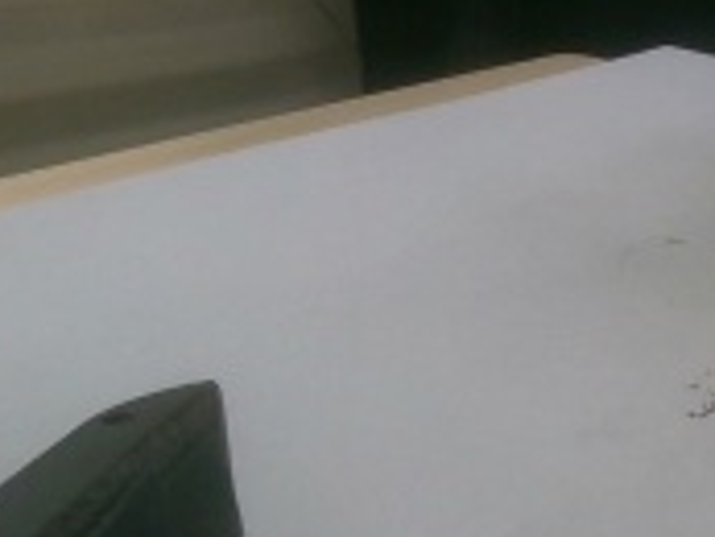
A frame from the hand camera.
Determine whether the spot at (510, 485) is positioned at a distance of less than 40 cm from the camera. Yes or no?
Yes.
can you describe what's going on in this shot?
a plain whitish surface fills most of the view, with a tan edge running along its far side and a dark area beyond it at the top right. a dark gripper finger pokes in from the bottom left, and there are a few small dark marks over on the right. the whole picture is fairly blurry.
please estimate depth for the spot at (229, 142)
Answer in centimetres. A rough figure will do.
Around 58 cm.
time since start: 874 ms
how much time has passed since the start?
874 ms
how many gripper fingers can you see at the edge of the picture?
there's just one, poking in at the bottom left.
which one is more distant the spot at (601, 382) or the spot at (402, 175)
It would be the spot at (402, 175).
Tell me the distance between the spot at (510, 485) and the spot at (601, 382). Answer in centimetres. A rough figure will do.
~6 cm
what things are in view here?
a pale flat surface with a tan edge, a dark gripper finger, some small dark marks, and a blurry brownish and black background.
